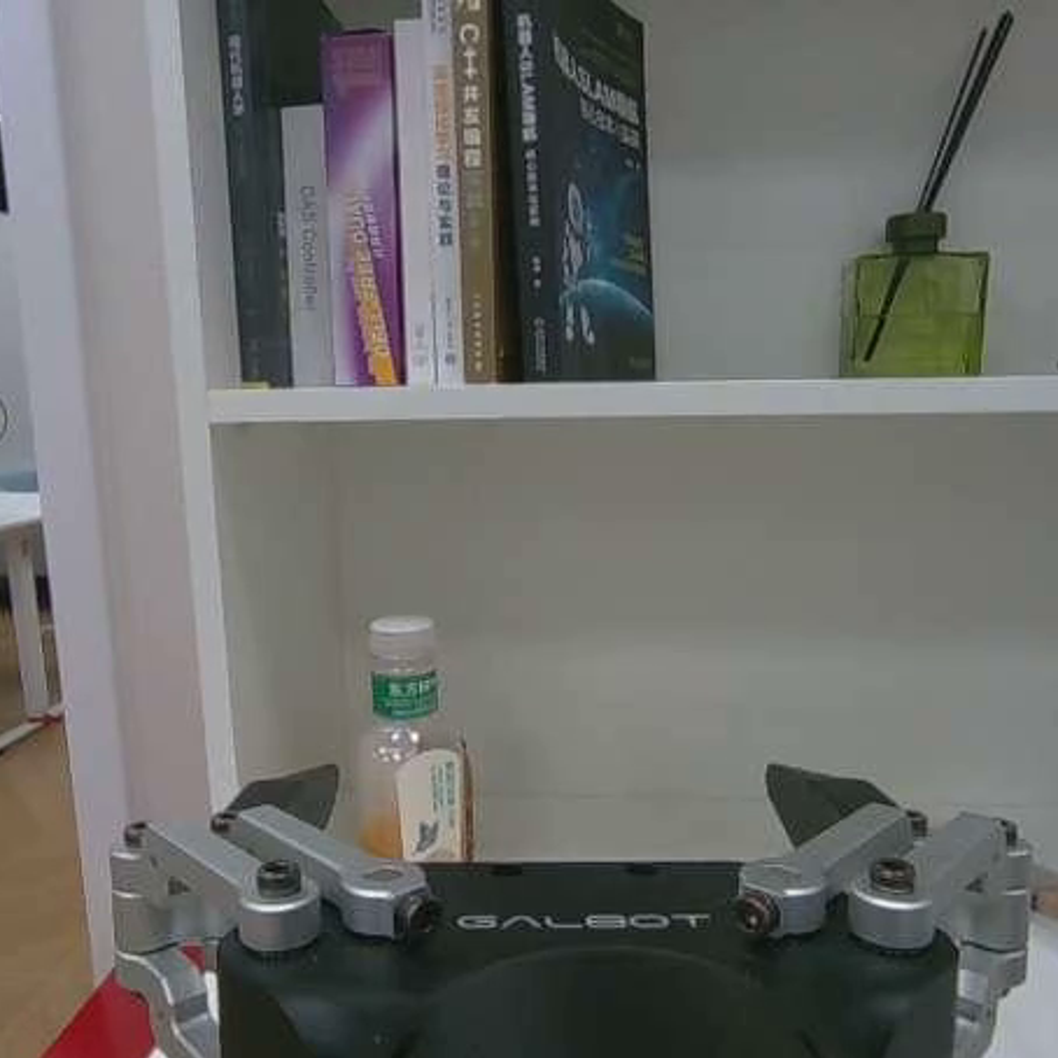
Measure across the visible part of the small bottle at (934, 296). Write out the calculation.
True size ~ 9.6 cm
Edge pixels: (848, 292), (987, 299)
Size in pixels = sqrt((987 - 848)**2 + (299 - 292)**2) = 139 px
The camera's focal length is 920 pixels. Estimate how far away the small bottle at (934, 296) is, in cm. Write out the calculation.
Distance = focal length * true size / size in pixels = 920 * 9.6 / 139 = 63.5 cm
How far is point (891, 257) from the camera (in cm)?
64.3
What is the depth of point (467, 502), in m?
0.749
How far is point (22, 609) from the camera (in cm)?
293.6
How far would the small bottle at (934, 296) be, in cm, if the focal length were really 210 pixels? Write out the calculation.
Distance = focal length * true size / size in pixels = 210 * 9.6 / 139 = 14.5 cm
